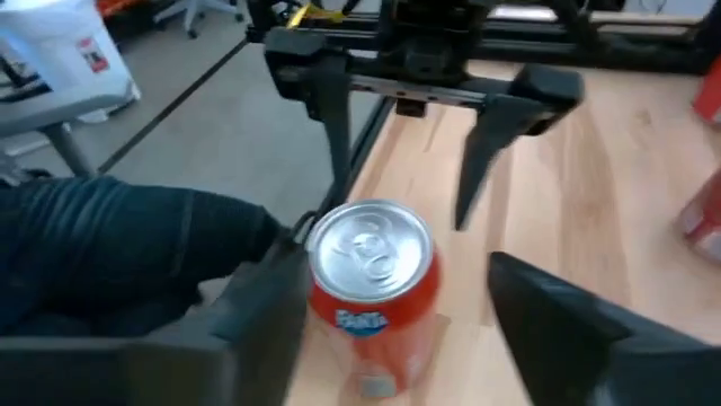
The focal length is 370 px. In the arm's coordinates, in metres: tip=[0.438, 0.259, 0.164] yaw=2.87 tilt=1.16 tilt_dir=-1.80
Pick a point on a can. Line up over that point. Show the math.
Can: at (366, 287)
Going straight down, the gripper lands: below the picture
Error right in the picture: about -0.013 m
Error up in the picture: about 0.015 m
Picture right, in the arm's axes = (cos(yaw), sin(yaw)) = (cos(2.87), sin(2.87)) = (-0.963, 0.268)
Picture up, in the arm's axes = (-sin(yaw), cos(yaw)) = (-0.268, -0.963)
Move = error right * picture right + error up * picture up = -0.013 * (-0.963, 0.268) + 0.015 * (-0.268, -0.963) = (0.008, -0.018) m
Target = tip + move = (0.438, 0.259) + (0.008, -0.018) = (0.446, 0.241) m
Length of the move = sqrt(0.008^2 + (-0.018)^2) = 0.01970 m
Lined up before the move (within 0.02 m)? 0.01970 < 0.02, so yes
